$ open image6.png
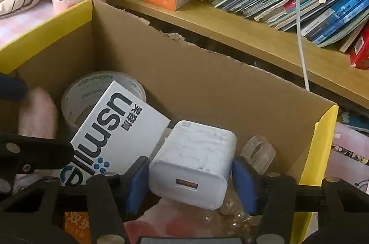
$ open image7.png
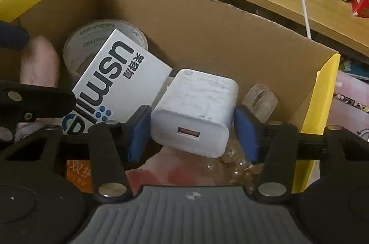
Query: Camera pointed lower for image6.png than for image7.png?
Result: No
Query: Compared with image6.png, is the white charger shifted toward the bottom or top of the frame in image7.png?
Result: Top
